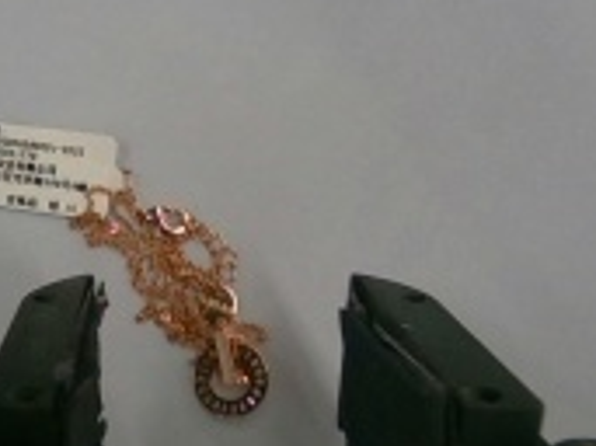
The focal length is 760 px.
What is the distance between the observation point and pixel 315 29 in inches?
5.66

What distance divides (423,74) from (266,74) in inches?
1.10

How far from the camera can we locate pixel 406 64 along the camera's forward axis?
0.474 feet

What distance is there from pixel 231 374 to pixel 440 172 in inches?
2.00

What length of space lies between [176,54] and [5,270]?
5.0 centimetres

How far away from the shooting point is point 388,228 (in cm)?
13.5

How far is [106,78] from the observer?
5.34 inches

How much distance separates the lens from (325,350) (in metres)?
0.13

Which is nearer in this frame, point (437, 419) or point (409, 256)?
point (437, 419)

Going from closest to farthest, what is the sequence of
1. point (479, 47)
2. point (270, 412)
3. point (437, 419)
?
point (437, 419), point (270, 412), point (479, 47)

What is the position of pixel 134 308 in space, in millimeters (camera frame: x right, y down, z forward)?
(-28, 14, 125)

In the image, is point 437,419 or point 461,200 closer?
point 437,419

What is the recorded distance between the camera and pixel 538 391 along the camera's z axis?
0.13m

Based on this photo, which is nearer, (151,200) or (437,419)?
(437,419)

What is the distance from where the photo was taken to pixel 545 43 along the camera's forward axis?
0.15m

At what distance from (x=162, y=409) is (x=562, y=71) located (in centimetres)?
9.3

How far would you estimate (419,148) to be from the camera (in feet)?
0.46

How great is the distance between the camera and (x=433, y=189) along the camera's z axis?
138 mm

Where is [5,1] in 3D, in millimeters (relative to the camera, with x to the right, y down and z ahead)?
(-54, -41, 137)

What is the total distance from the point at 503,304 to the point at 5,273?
0.08m

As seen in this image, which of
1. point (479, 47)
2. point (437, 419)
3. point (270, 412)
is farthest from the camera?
point (479, 47)

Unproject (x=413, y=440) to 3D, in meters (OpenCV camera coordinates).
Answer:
(0.011, 0.022, 0.078)

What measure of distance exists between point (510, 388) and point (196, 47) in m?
0.09
